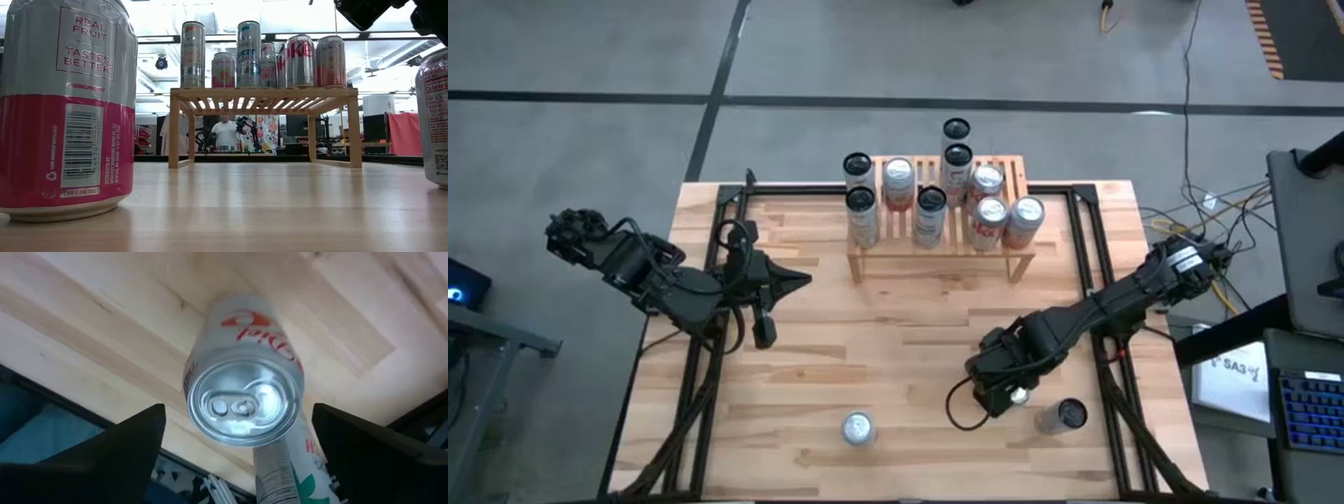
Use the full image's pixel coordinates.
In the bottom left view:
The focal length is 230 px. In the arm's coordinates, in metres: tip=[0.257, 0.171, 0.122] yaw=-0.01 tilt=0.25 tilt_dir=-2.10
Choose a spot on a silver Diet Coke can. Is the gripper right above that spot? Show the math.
Silver Diet Coke can: pixel (243, 382)
Spot straight below the gripper: (244, 414)
Offset right in the picture ≈ -0.001 m
Offset up in the picture ≈ 0.017 m
Picture right, in the arm's axes = (cos(yaw), sin(yaw)) = (cos(-0.01), sin(-0.01)) = (1.000, -0.010)
Picture up, in the arm's axes = (-sin(yaw), cos(yaw)) = (0.010, 1.000)
Move = offset right × picture right + offset up × picture up = -0.001 × (1.000, -0.010) + 0.017 × (0.010, 1.000) = (-0.001, 0.017) m
Target = tip + move = (0.257, 0.171) + (-0.001, 0.017) = (0.256, 0.188) m
Length of the move = √((-0.001)² + 0.017²) = 0.017 m
Lined up (within 0.02 m)? 0.017 < 0.02, so yes
